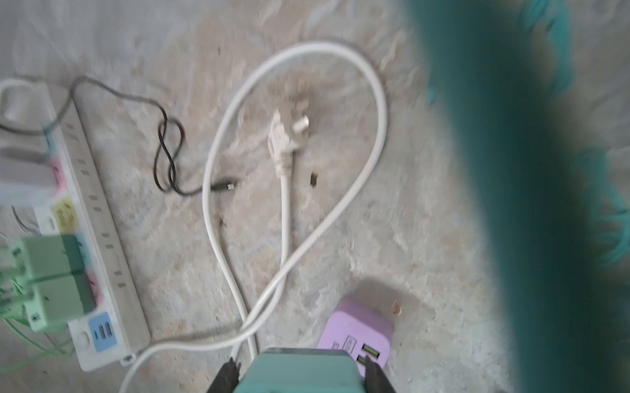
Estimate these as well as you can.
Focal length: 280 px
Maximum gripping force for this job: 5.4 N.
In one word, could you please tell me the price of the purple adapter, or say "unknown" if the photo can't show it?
Unknown
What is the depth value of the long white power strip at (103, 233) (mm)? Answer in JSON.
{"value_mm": 298}
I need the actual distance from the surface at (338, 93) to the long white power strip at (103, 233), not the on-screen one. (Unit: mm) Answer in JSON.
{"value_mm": 284}
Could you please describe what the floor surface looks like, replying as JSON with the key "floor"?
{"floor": "mottled grey and beige"}
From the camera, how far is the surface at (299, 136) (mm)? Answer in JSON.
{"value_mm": 234}
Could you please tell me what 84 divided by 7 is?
84 divided by 7 is 12.
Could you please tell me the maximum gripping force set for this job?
The maximum gripping force is 5.4 N.
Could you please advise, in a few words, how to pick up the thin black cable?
Gently, without yanking it.
